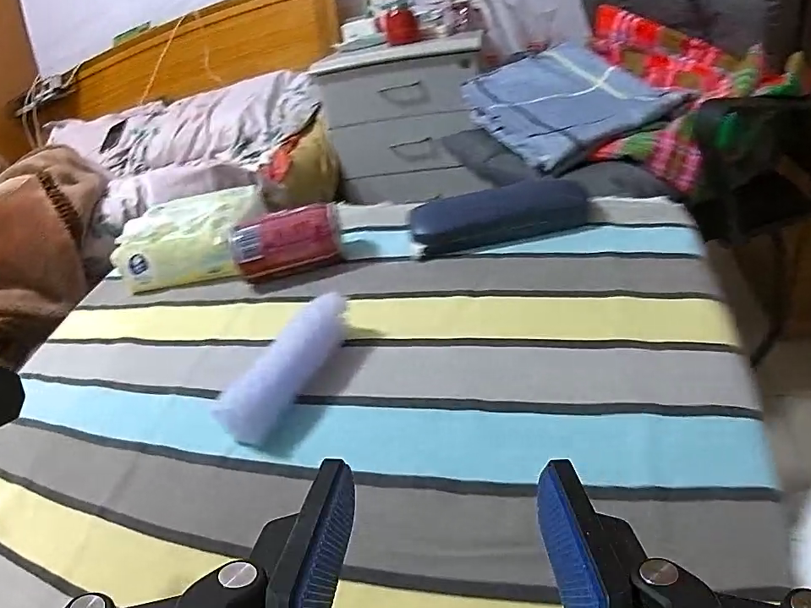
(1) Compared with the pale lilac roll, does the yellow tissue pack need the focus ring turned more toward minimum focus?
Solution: no
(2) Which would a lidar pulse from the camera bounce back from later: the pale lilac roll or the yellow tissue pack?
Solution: the yellow tissue pack
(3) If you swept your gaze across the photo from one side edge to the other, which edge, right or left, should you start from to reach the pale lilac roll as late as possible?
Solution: right
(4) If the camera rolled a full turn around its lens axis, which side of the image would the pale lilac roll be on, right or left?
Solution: left
